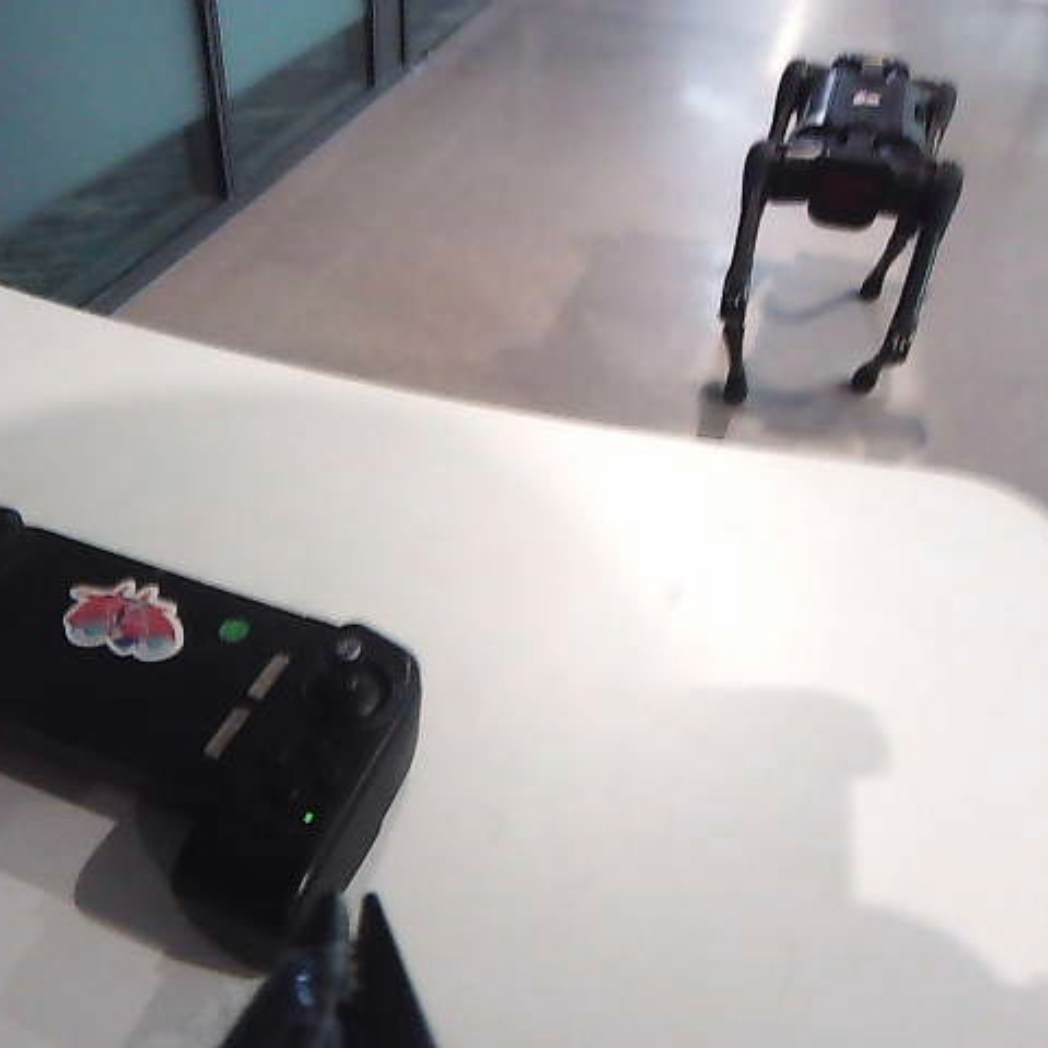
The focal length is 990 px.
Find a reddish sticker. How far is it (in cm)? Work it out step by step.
Pixel: (134, 621)
Opposite edges: (73, 605), (182, 631)
Size in pixels = √((182 − 73)² + (631 − 605)²) = 112 px
Physical size ≈ 4.1 cm
Distance = focal length × physical size / size in pixels = 990 × 4.1 / 112 = 36.2 cm
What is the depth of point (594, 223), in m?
2.405
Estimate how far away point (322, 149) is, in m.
2.760
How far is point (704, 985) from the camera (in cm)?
28.2
